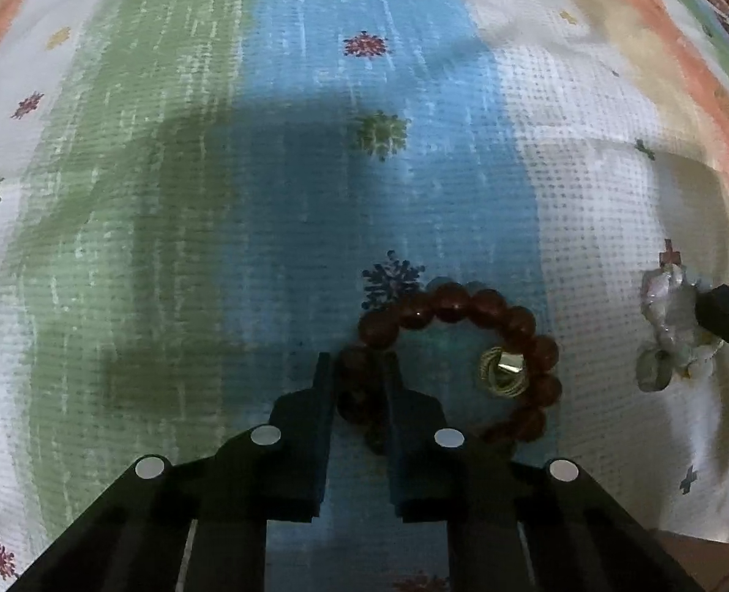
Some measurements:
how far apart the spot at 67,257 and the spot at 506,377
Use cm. 16.8 centimeters
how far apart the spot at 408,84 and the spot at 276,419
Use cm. 13.9 centimeters
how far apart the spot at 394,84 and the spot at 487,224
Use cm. 7.2 centimeters
